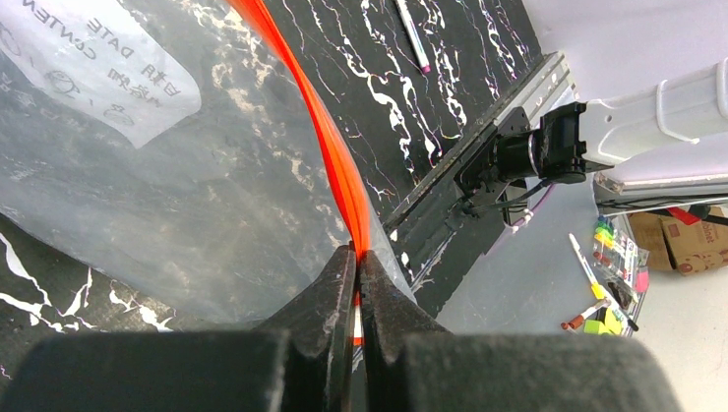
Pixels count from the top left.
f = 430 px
Identify whichever of the spot at pixel 342,326 and the spot at pixel 653,268 lies farther from the camera. Reply in plain English.
Measured from the camera, the farther of the spot at pixel 342,326 and the spot at pixel 653,268 is the spot at pixel 653,268.
From where the camera is, is the spot at pixel 311,329 the more distant one compared to the spot at pixel 714,262? (Y/N)
N.
What's the 3D distance the spot at pixel 103,225 to the spot at pixel 653,268 in millimeters? Reply in plain English.
The spot at pixel 103,225 and the spot at pixel 653,268 are 3228 millimeters apart.
Checking: how far is the spot at pixel 257,45 from my camera right now in millimeters? Reply in plain English.
The distance from the camera to the spot at pixel 257,45 comes out to 367 millimeters.
